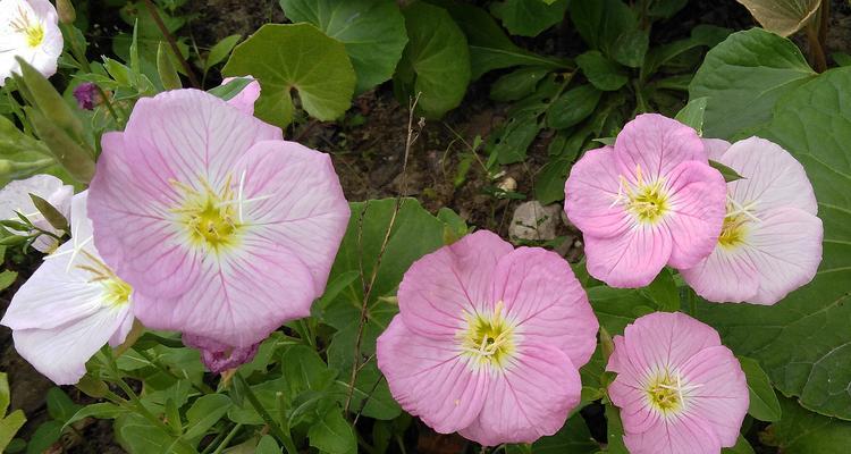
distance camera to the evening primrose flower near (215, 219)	10 in
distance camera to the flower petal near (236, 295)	9 in
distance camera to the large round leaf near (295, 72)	15 in
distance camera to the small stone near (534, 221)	15 in
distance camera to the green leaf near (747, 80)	14 in
